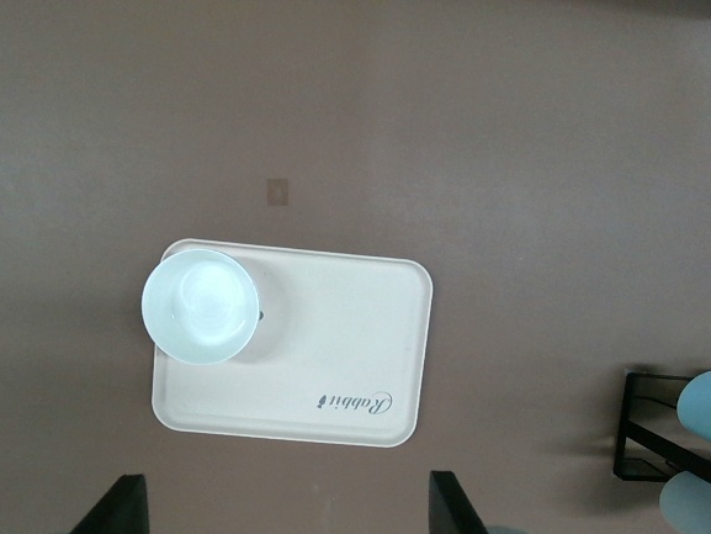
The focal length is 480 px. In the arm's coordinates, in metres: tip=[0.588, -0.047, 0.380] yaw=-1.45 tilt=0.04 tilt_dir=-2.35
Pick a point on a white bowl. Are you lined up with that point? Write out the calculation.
White bowl: pixel (200, 299)
Where the gripper would land: (303, 315)
Gap right in the picture ≈ -0.112 m
Gap up in the picture ≈ 0.025 m
Picture right, in the arm's axes = (cos(yaw), sin(yaw)) = (cos(-1.45), sin(-1.45)) = (0.121, -0.993)
Picture up, in the arm's axes = (-sin(yaw), cos(yaw)) = (0.993, 0.121)
Move = gap right × picture right + gap up × picture up = -0.112 × (0.121, -0.993) + 0.025 × (0.993, 0.121) = (0.011, 0.114) m
New position = tip + move = (0.588, -0.047) + (0.011, 0.114) = (0.599, 0.067) m
Distance to move = √(0.011² + 0.114²) = 0.115 m
Lined up (within 0.02 m)? 0.115 ≥ 0.02, so no
